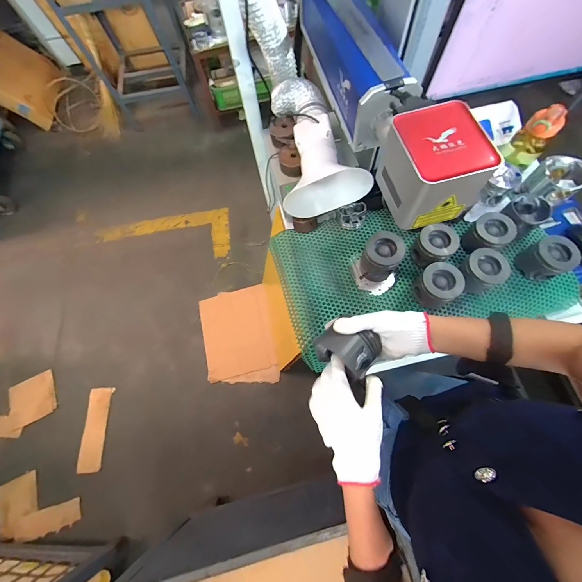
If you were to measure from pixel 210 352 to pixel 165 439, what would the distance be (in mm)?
475

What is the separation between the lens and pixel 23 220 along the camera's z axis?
1.86m

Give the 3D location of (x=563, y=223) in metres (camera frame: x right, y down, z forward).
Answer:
(0.773, -0.192, 0.763)

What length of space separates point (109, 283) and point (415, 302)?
1.76m

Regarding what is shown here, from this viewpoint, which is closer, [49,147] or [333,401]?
[333,401]

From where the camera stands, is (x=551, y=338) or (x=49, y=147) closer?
(x=551, y=338)

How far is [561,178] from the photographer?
2.472 feet

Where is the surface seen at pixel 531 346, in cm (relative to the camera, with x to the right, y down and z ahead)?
(31.9, 7.4, 35.6)

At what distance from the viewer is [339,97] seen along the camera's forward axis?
0.51 m

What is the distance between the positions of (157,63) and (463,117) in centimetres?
266.0

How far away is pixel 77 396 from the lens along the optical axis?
1466mm

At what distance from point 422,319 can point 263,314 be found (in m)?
1.15

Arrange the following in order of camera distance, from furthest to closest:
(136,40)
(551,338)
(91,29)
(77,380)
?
(136,40) → (91,29) → (77,380) → (551,338)

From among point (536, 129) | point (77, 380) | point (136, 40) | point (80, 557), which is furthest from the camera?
point (136, 40)

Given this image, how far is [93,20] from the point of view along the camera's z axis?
1.70 m

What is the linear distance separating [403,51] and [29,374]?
2.13 meters

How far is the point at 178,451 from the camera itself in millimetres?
1330

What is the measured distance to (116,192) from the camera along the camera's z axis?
1911 millimetres

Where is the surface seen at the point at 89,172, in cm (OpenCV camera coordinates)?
(-142.6, -83.9, 190.2)

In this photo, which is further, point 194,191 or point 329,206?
point 194,191

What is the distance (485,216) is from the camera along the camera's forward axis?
2.183 feet

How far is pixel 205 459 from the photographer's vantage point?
1.29 metres

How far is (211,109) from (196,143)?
1.178ft
